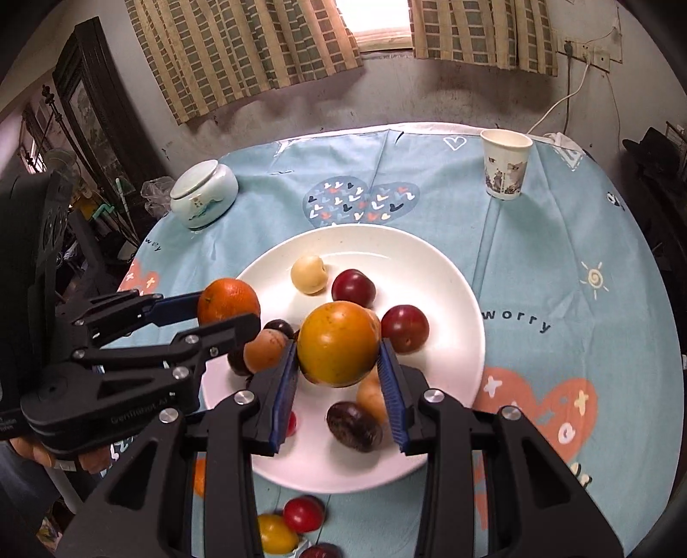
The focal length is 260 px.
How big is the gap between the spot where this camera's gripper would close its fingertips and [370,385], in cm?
6.5

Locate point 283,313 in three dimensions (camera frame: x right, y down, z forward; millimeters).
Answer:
(-59, 34, 268)

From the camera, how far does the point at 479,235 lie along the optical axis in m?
0.266

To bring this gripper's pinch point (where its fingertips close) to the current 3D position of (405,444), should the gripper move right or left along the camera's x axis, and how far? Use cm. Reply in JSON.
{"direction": "right", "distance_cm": 1.7}

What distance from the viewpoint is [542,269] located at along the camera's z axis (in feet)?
0.716

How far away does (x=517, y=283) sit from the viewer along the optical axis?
22.1 cm

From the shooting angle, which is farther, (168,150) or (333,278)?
(168,150)

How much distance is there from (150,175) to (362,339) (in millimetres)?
1680

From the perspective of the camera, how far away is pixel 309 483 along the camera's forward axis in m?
0.145

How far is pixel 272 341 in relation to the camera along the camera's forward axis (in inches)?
7.69

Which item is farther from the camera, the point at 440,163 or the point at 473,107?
the point at 473,107

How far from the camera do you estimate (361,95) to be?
0.793m

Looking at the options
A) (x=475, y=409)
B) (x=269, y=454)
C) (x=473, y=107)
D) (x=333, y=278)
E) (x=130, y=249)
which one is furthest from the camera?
(x=130, y=249)

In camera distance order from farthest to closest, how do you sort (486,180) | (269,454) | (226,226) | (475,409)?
1. (226,226)
2. (486,180)
3. (475,409)
4. (269,454)

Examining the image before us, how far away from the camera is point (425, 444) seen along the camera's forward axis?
2.45 inches

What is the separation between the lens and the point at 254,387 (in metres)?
0.084

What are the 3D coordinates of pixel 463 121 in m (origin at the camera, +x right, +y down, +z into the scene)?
(0.452, -0.584, 0.764)

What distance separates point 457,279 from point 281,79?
818 millimetres

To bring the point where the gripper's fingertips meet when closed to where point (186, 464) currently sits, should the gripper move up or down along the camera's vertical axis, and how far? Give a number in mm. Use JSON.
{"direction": "down", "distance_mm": 18}

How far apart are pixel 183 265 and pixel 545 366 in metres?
0.487

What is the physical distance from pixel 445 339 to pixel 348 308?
130 millimetres

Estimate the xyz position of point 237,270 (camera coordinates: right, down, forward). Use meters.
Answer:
(-0.136, -0.013, 0.332)

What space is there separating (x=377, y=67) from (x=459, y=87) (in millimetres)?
291

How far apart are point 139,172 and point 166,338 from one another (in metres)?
1.404

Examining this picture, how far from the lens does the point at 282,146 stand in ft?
1.750

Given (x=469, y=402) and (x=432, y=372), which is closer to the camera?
(x=469, y=402)

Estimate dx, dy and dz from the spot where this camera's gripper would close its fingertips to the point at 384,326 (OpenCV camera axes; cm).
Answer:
(3.3, -0.2, 6.9)
